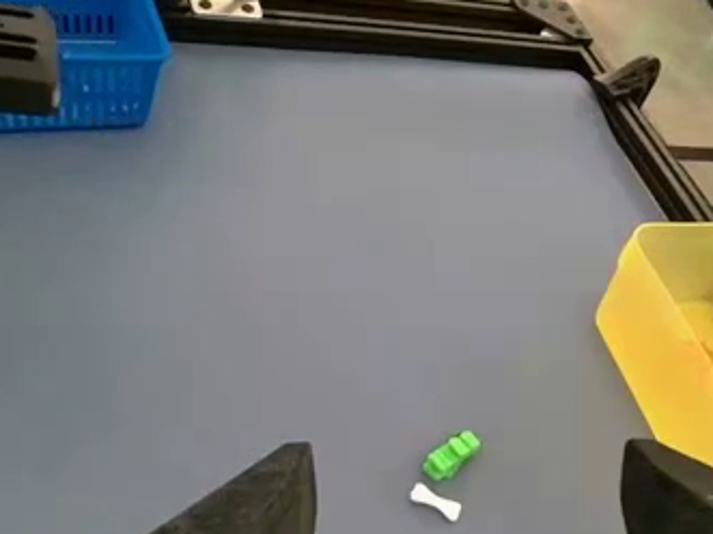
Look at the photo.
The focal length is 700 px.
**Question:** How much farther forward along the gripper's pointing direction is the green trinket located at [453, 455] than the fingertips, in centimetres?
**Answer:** About 20.9 cm.

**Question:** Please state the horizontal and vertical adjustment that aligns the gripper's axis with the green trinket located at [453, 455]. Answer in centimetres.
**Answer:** It's 1.7 cm to the right and 10.5 cm down.

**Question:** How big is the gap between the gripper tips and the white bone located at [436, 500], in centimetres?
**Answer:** Looks like 23.1 cm.

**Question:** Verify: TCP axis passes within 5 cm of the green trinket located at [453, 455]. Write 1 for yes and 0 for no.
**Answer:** 0

